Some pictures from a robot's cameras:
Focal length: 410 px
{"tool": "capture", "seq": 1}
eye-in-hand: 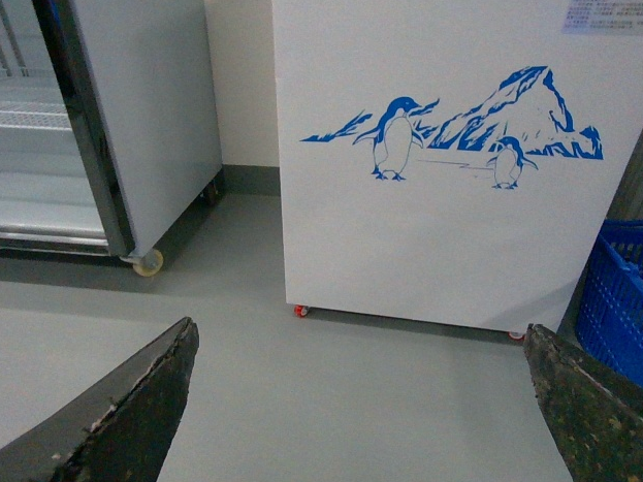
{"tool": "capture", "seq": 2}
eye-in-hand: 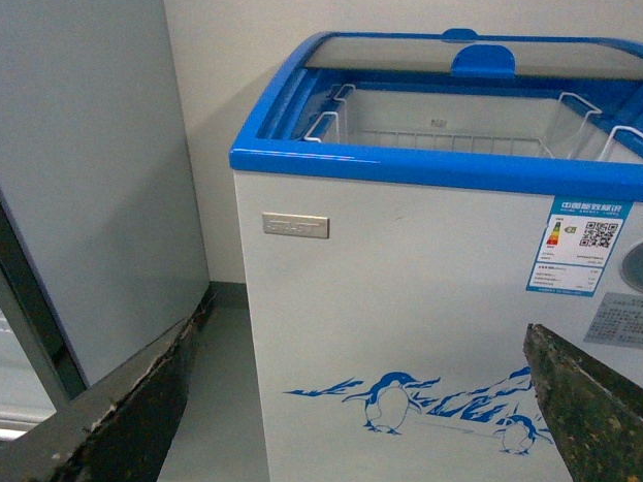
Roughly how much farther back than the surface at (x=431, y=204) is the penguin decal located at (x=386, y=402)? 15.0 centimeters
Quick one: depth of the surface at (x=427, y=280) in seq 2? 43.7 centimeters
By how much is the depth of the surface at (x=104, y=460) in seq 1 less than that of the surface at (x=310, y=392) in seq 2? 49.7 centimeters
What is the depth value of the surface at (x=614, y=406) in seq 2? 7.2 centimeters
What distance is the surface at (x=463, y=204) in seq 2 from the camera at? 38.8 centimeters
